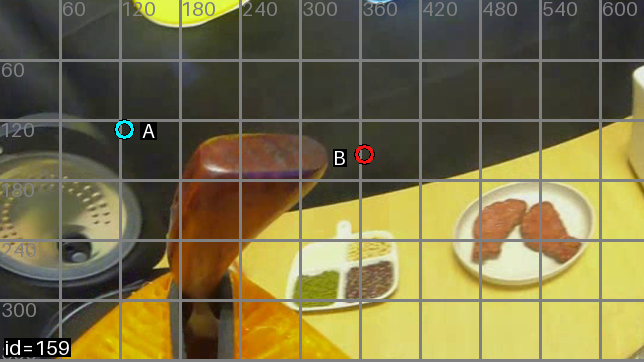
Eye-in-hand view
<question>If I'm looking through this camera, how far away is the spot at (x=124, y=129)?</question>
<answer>About 71 cm.</answer>
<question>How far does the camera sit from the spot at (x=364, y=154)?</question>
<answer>About 74 cm.</answer>
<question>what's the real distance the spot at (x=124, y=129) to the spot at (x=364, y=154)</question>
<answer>About 50 cm.</answer>
